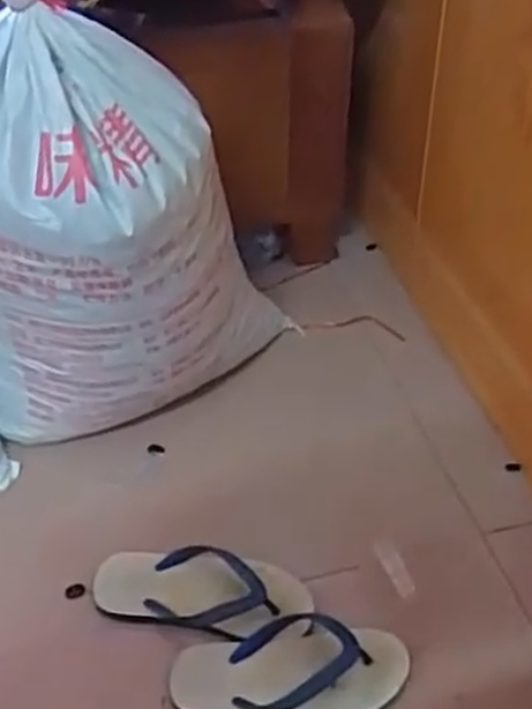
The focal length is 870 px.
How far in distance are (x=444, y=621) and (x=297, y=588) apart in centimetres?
17.5

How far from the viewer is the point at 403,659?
0.893 m

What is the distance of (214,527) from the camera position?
1.030 metres

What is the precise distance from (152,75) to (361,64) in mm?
504

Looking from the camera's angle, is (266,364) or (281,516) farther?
(266,364)

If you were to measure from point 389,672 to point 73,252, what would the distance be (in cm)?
52.6

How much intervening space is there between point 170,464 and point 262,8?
0.596 metres

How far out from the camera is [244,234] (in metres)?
1.351

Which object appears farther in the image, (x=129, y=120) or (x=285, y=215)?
(x=285, y=215)

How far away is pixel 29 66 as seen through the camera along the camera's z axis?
0.833m

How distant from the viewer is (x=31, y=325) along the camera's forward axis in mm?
963

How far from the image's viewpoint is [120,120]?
0.872m

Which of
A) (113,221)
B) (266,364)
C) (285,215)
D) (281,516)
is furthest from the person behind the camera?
(285,215)

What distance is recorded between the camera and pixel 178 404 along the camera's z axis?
3.764 ft

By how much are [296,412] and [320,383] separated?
0.057m

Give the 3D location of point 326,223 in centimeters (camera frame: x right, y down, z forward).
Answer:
(9.3, -20.4, 135.7)

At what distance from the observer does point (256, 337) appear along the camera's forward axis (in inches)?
45.79

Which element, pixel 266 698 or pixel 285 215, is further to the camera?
pixel 285 215

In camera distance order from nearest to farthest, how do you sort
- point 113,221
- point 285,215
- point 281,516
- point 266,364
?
point 113,221 < point 281,516 < point 266,364 < point 285,215

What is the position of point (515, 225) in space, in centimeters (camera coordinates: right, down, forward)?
(33.0, -17.1, 115.4)

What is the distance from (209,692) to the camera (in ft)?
2.873

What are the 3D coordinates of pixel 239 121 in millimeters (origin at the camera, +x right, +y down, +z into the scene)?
(-36, -313, 1170)

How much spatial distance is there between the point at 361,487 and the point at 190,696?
0.342m
